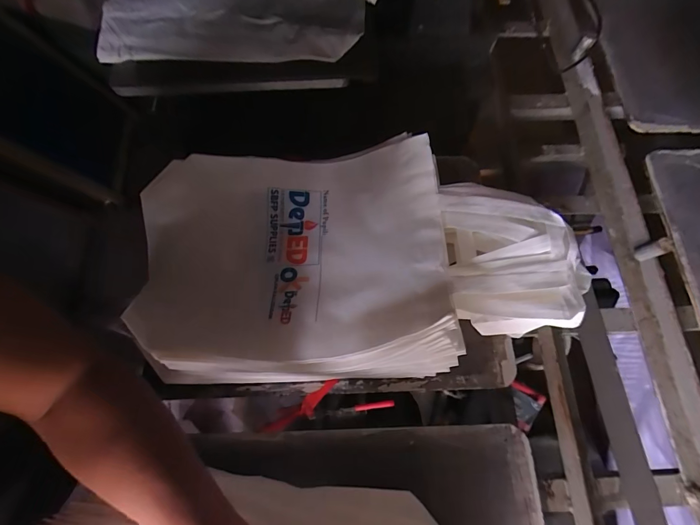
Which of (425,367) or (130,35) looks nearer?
(425,367)

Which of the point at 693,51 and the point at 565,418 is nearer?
the point at 565,418

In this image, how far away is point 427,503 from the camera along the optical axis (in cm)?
45.5

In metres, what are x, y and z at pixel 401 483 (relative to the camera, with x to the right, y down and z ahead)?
(0.068, 0.294, 0.466)

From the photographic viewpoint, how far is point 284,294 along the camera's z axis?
50.4 cm

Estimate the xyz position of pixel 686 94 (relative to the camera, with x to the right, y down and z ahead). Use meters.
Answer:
(0.773, -0.386, 0.807)

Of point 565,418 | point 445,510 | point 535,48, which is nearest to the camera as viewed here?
point 445,510

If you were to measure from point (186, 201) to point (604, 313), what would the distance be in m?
0.69

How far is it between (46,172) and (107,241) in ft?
0.96

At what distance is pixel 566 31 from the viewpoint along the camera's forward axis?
756 mm

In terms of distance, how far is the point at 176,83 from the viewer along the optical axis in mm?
544

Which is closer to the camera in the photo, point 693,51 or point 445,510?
point 445,510

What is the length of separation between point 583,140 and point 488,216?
38.8 centimetres

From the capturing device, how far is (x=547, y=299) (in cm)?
46.9

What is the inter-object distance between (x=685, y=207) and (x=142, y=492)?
0.89 metres

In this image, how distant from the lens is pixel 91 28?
3.885 feet

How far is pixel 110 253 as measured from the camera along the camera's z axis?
1.35 metres

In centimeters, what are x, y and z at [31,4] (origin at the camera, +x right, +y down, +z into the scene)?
(-108.9, -88.3, 119.9)

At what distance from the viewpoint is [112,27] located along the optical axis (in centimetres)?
54.8

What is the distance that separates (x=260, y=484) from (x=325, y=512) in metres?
0.09

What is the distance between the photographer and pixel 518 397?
98.7cm

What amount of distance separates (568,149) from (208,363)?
747 millimetres

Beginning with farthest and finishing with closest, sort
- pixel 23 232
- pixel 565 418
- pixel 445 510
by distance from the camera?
1. pixel 23 232
2. pixel 565 418
3. pixel 445 510
